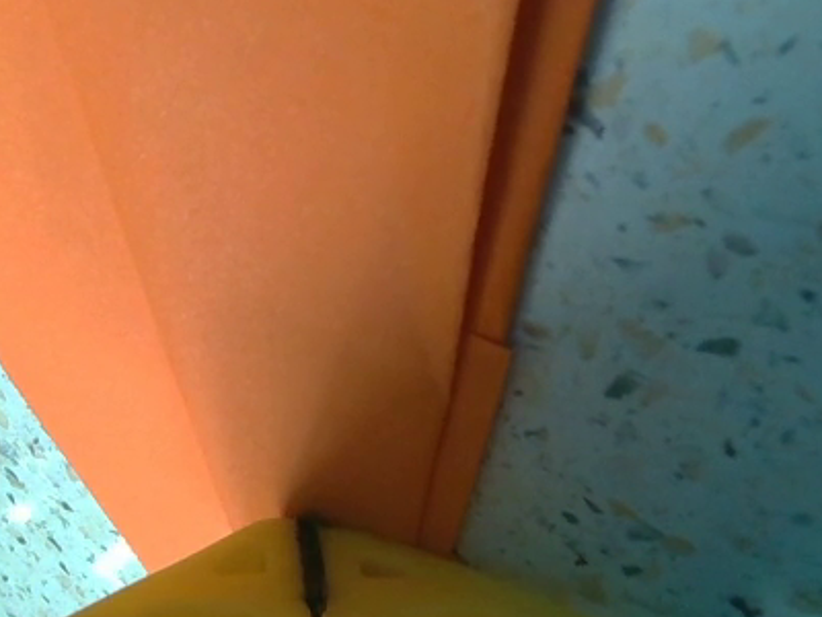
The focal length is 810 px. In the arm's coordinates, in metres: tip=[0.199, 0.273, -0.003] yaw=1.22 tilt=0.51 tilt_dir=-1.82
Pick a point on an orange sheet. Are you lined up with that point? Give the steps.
Orange sheet: at (153, 31)
Spot straight below the gripper: (326, 563)
Offset right in the image ≈ -0.015 m
Offset up in the image ≈ 0.059 m
Image right, in the arm's axes = (cos(yaw), sin(yaw)) = (cos(1.22), sin(1.22)) = (0.344, 0.939)
Image up, in the arm's axes = (-sin(yaw), cos(yaw)) = (-0.939, 0.344)
Move = offset right × image right + offset up × image up = -0.015 × (0.344, 0.939) + 0.059 × (-0.939, 0.344) = (-0.061, 0.006) m
New position = tip + move = (0.199, 0.273) + (-0.061, 0.006) = (0.138, 0.279) m
Length of the move = √((-0.061)² + 0.006²) = 0.061 m
Lined up (within 0.02 m)? 0.061 ≥ 0.02, so no
